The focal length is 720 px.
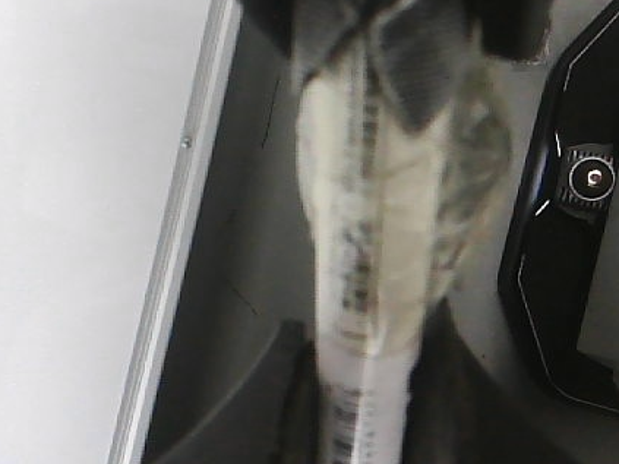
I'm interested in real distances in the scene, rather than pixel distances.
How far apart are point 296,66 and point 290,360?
4.4cm

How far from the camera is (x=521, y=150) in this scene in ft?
3.075

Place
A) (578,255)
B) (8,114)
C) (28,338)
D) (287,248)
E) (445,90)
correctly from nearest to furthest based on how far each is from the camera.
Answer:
(445,90)
(8,114)
(28,338)
(578,255)
(287,248)

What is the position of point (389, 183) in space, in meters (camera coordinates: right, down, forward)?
(0.009, -0.005, 0.077)

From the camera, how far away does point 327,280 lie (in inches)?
3.53

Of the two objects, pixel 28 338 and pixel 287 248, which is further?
pixel 287 248

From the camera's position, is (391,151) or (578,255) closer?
(391,151)

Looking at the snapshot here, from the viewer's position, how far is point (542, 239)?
33.37 inches

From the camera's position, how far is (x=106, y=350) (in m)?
0.344

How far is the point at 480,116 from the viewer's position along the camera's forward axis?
0.080 meters

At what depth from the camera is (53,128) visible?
0.307 metres

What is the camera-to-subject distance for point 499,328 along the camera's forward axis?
953mm

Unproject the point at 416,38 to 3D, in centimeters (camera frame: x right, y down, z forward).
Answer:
(1.0, -1.8, 6.7)

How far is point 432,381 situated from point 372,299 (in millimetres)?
18

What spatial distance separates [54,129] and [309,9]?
0.857ft

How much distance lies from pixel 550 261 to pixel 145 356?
604 mm

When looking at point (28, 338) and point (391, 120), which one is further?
point (28, 338)

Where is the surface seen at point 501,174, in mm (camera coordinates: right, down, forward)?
(25, -7, 91)

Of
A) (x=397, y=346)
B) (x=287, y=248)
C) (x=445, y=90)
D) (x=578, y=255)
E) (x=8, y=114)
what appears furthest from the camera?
(x=287, y=248)

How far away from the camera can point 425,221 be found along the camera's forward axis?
8.1cm

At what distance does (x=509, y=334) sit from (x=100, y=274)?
0.723 metres

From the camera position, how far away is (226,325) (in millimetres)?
1033

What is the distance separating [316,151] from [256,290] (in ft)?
3.118
